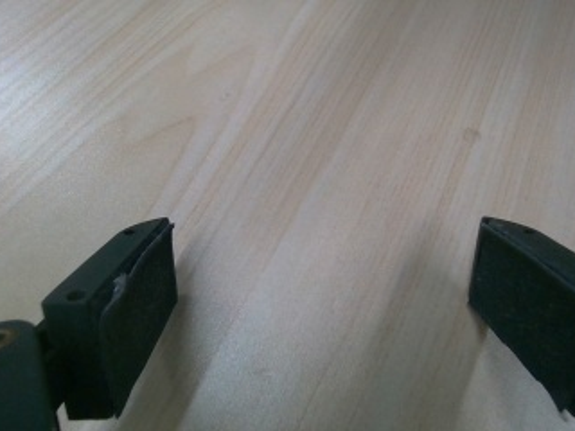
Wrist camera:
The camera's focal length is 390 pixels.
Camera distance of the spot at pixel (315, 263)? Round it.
Around 11 cm
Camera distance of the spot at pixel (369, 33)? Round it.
Around 16 cm
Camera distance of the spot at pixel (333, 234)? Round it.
Around 11 cm
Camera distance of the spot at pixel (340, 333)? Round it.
Around 10 cm
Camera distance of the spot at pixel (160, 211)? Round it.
Around 12 cm
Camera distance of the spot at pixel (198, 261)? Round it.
Around 11 cm
